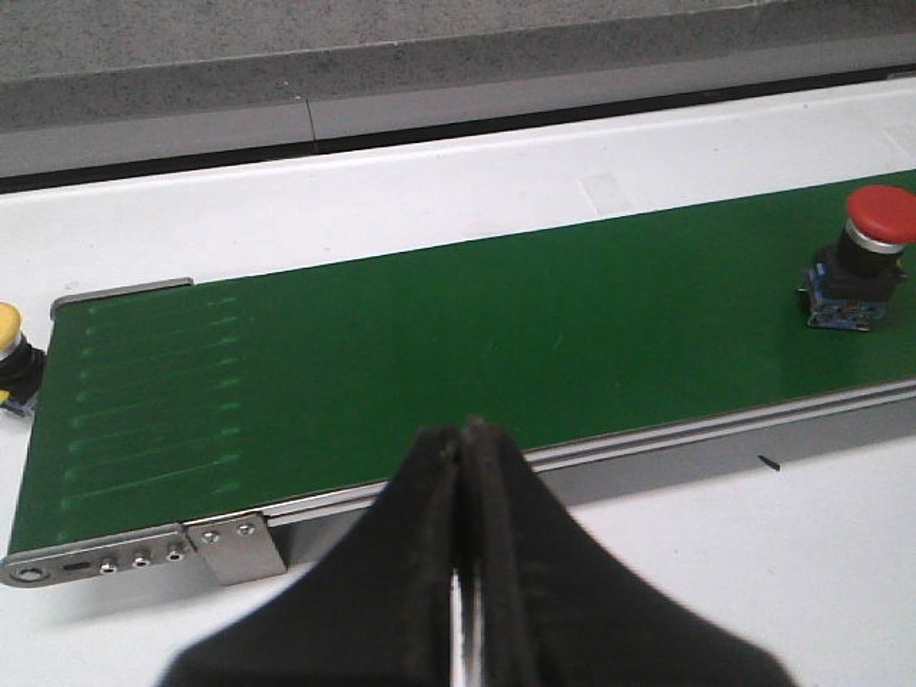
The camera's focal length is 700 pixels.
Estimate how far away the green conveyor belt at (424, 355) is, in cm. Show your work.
True span: about 41.4 cm
Edges: (32, 430), (796, 285)
Apparent span = sqrt((796 - 32)^2 + (430 - 285)^2) = 778 px
Depth = focal length * true span / apparent span = 700 * 41.4 / 778 = 37.2 cm
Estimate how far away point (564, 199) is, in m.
0.561
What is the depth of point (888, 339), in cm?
37.8
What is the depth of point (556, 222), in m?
0.543
